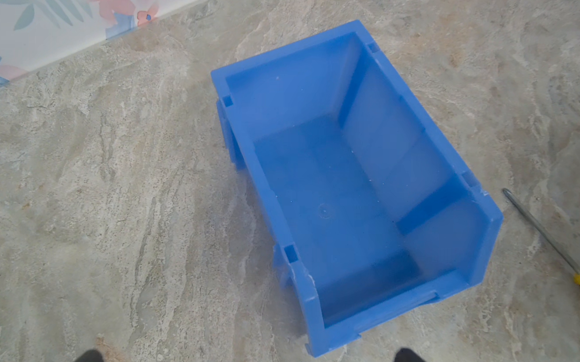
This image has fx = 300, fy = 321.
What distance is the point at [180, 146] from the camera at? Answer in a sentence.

It's roughly 14.0 inches from the lens.

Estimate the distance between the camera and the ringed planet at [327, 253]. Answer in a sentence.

No ringed planet in view, so I can't say.

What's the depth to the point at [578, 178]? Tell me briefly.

Somewhere near 14.4 inches.

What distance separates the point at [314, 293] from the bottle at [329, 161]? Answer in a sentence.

This image doesn't seem to have a bottle in it.

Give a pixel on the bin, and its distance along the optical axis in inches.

[395, 138], 11.5 inches

